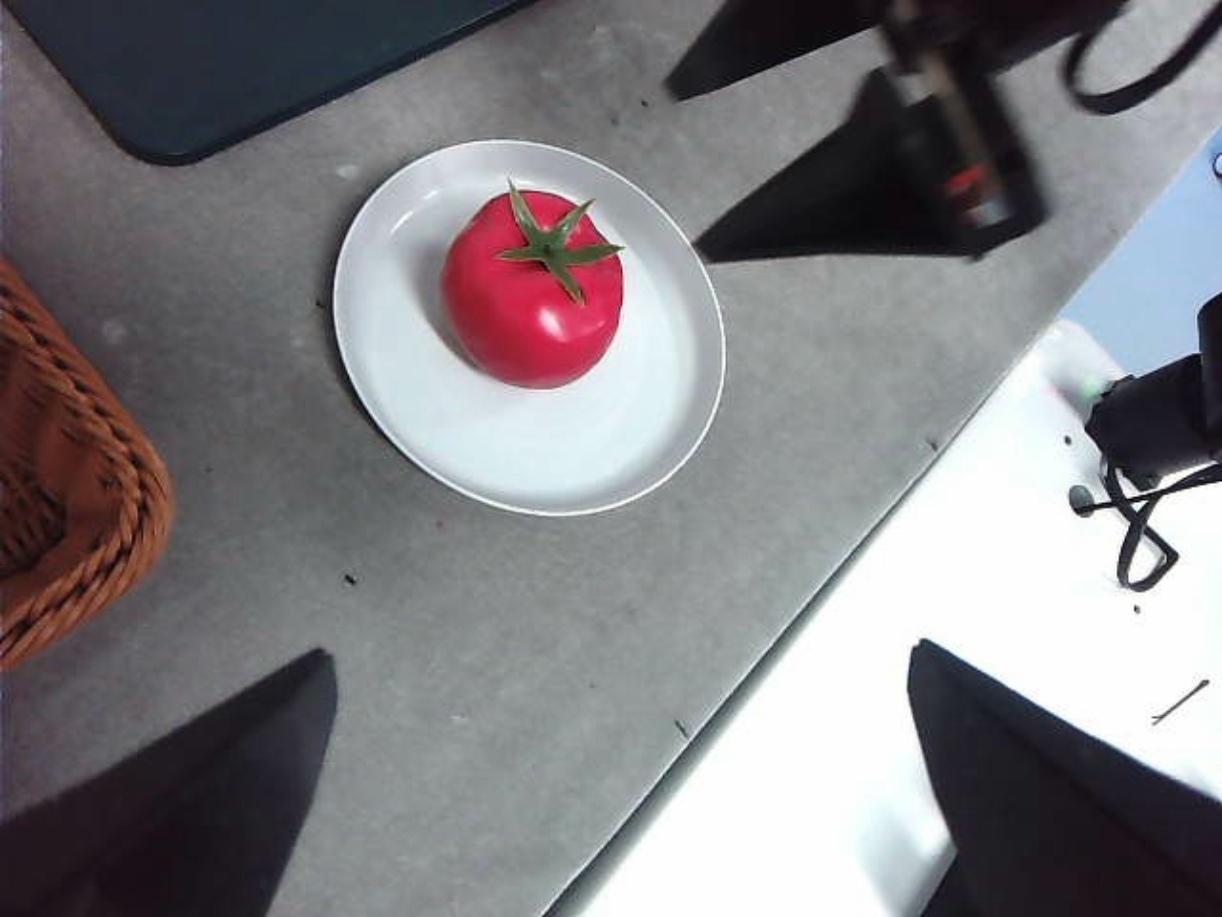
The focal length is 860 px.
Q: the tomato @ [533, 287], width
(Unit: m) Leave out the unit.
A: 0.078
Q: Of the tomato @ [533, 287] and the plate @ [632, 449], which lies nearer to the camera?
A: tomato
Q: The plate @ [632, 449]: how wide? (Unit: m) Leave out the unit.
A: 0.189
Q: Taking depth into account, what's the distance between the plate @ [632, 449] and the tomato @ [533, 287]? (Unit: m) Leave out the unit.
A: 0.098
